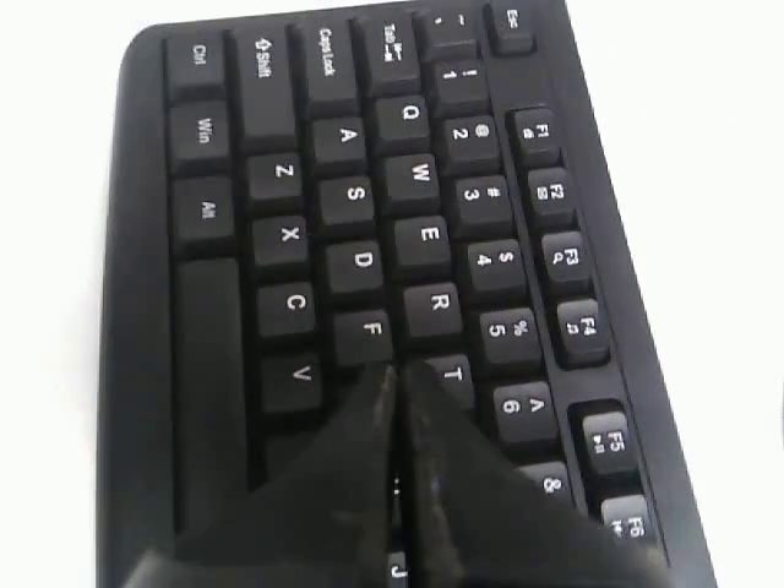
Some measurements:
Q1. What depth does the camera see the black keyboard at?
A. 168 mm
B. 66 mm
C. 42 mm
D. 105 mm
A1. A.

